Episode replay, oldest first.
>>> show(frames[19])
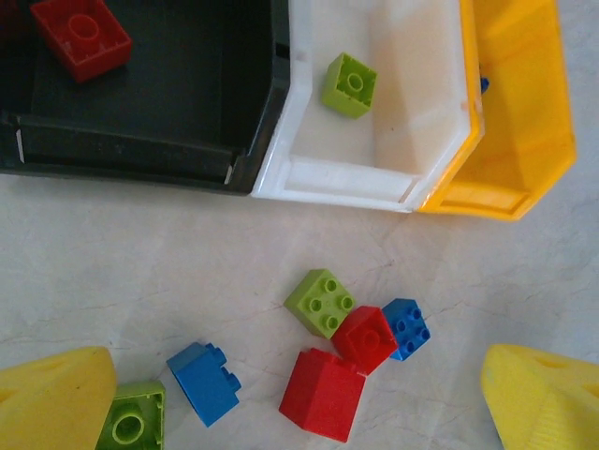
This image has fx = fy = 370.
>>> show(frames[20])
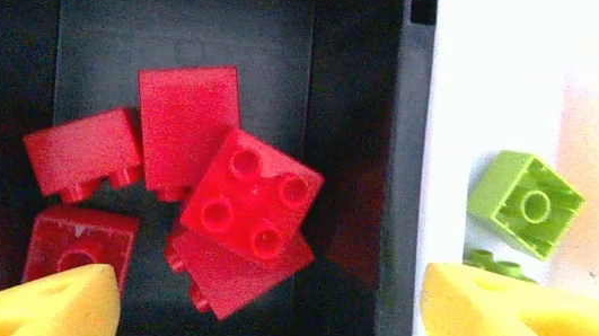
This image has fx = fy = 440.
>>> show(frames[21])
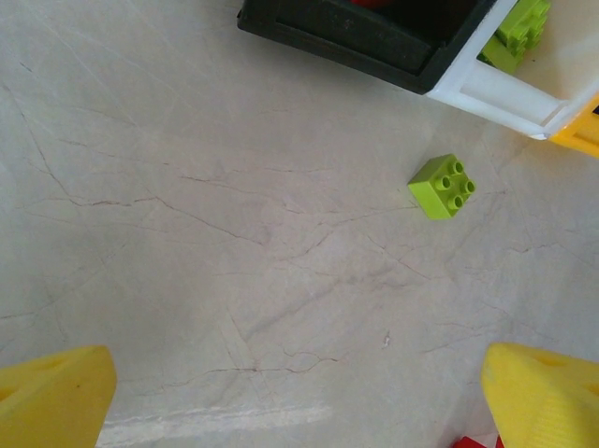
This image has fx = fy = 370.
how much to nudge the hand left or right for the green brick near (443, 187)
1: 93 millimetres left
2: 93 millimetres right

2: 93 millimetres right

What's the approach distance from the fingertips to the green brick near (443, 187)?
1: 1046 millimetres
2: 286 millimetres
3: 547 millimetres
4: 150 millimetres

4: 150 millimetres

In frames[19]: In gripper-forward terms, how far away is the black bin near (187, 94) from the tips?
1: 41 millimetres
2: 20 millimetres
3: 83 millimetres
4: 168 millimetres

4: 168 millimetres

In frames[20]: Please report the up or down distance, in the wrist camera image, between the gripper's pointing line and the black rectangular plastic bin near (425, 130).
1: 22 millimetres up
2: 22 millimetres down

1: 22 millimetres up

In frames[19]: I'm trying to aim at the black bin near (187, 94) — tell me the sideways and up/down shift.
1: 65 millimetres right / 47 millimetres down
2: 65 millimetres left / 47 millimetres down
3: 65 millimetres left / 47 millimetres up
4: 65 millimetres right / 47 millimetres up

3: 65 millimetres left / 47 millimetres up

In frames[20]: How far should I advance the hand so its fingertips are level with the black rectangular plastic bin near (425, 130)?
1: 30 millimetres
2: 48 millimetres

1: 30 millimetres

